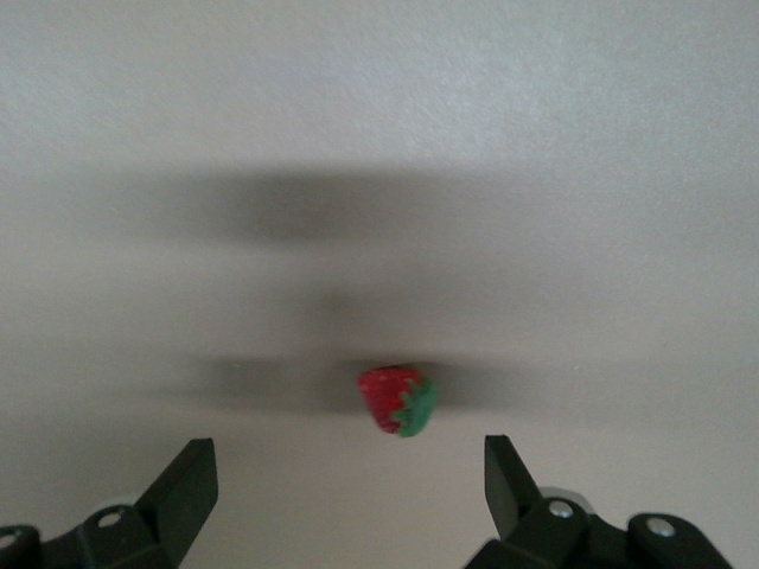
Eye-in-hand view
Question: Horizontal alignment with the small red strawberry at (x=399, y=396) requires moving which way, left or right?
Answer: Right

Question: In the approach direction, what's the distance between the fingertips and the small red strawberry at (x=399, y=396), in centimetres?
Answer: 4.6 cm

